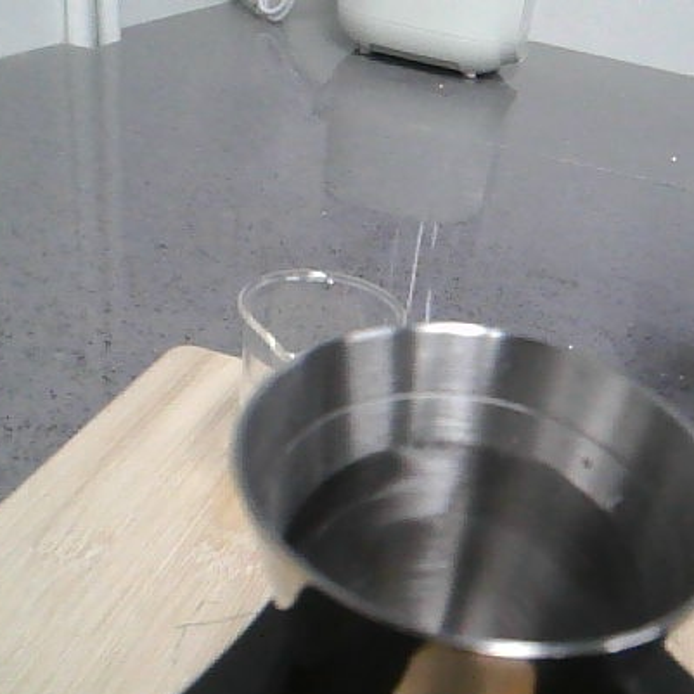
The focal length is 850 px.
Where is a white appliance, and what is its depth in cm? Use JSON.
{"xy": [466, 35], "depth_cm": 89.7}
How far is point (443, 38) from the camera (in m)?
0.900
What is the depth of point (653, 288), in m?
0.521
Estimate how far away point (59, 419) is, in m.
0.311
